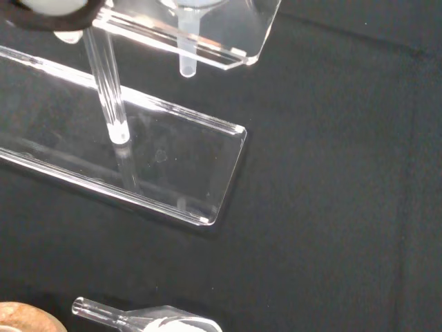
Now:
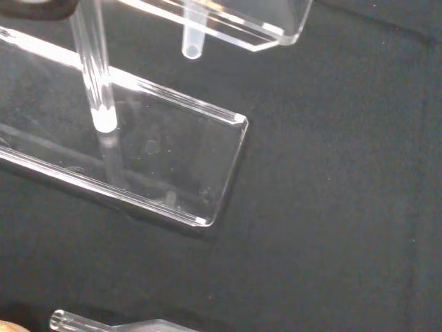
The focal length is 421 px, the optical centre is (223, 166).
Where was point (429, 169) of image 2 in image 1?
[417, 172]
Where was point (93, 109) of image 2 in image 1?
[109, 124]
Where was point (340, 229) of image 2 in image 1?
[332, 227]
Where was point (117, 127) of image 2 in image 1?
[129, 139]
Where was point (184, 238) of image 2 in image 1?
[189, 236]
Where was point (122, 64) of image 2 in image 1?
[135, 84]
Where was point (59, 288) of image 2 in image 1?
[79, 279]
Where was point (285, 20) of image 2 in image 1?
[249, 44]
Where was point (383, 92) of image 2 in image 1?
[374, 102]
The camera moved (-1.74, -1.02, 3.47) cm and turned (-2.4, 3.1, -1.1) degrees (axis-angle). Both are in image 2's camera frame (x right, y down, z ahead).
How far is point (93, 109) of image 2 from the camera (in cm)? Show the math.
Match in image 1: (109, 124)
Lens distortion: small
With the camera's turn undone = (109, 124) rotated by (2.4, -3.1, 1.1) degrees = (85, 103)
Parallax in x = 85 − 93 = -8 px, too small to triangulate
Depth ≈ 28.3 cm
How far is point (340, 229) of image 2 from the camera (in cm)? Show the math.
Match in image 1: (332, 227)
Lens distortion: small
With the camera's turn undone = (332, 227) rotated by (2.4, -3.1, 1.1) degrees = (307, 210)
Parallax in x = 307 − 340 = -33 px
Pixels from centre = 307 − 223 = 84 px
Depth = (focal length × move right − pixels from centre × move ahead) ÷ parallax = (421 × (-1.74) − 84 × 3.47) ÷ (-33) = (-732.54 − 291.48) ÷ (-33) = -1024.02 ÷ (-33) = 31.0 cm
